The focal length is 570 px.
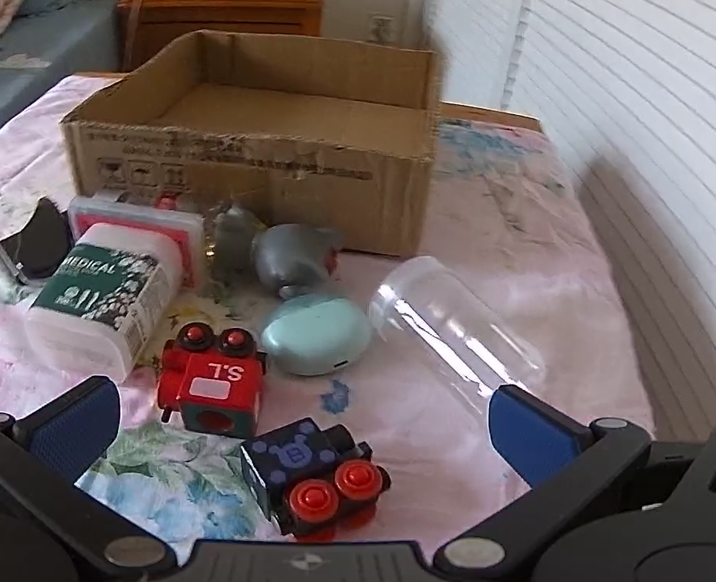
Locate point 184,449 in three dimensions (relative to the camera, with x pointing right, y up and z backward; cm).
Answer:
(-8.1, -7.7, -26.0)

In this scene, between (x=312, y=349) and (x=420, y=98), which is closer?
(x=312, y=349)

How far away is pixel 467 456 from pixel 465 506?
2.9cm

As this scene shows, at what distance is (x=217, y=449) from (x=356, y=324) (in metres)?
0.100

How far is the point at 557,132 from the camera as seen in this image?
2.460 ft

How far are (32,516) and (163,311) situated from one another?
26.3 centimetres

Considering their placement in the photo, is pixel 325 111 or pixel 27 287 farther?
pixel 325 111

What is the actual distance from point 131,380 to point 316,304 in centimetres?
10.9

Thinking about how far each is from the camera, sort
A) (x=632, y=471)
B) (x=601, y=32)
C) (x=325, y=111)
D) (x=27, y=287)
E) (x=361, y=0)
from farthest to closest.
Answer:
(x=361, y=0), (x=601, y=32), (x=325, y=111), (x=27, y=287), (x=632, y=471)

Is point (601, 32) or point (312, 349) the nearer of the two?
point (312, 349)

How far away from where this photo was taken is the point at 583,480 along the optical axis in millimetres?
74

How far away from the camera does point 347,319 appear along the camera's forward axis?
311mm

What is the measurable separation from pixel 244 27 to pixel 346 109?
83.3cm

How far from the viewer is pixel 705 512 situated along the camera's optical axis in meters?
0.061

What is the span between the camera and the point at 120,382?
0.282 meters

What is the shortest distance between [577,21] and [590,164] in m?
0.195

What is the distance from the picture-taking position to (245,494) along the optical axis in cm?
24.8

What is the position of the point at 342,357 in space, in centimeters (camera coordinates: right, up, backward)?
(-0.8, -3.5, -30.1)

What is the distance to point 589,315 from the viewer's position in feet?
1.172

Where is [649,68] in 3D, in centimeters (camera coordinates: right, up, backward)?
(31.4, 22.8, -52.2)

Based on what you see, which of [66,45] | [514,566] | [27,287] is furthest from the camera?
[66,45]

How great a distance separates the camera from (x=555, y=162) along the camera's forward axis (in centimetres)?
52.4

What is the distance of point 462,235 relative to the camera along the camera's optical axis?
41.6 cm
